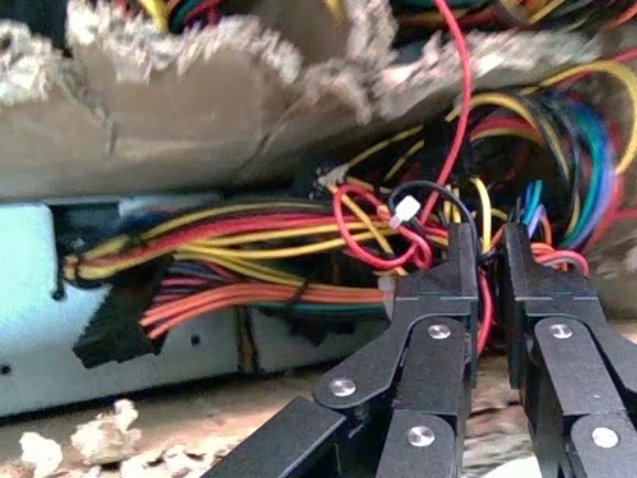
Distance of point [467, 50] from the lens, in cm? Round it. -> 17 centimetres
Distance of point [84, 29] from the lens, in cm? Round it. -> 15 centimetres
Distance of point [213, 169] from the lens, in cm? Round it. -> 23 centimetres
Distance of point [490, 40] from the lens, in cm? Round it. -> 17 centimetres
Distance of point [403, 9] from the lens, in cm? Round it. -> 20 centimetres
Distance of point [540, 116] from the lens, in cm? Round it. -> 18 centimetres
